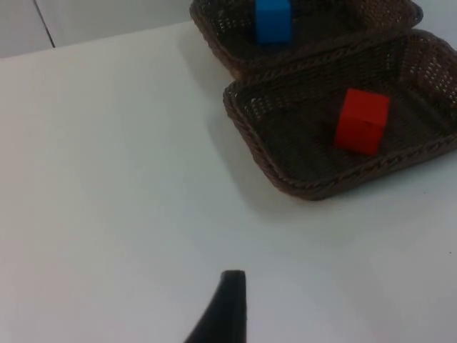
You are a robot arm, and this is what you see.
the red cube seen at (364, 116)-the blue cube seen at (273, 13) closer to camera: the red cube
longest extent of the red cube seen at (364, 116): 69 mm
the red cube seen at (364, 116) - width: 48 mm
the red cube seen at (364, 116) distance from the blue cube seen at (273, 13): 233 mm
